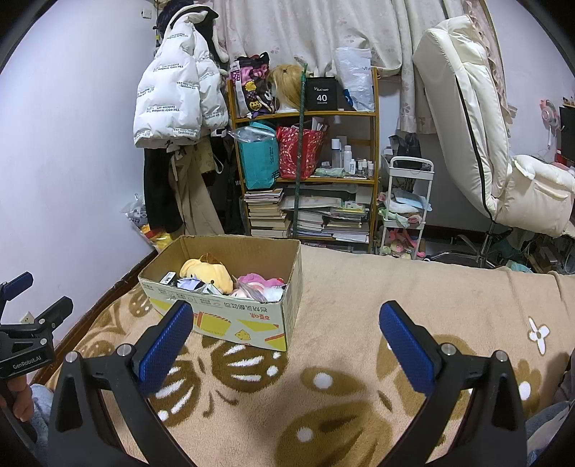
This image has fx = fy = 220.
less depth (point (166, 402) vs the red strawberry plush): Not visible.
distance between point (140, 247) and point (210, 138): 767 millimeters.
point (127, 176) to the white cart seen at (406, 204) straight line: 1431 millimeters.
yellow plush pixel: (208, 274)
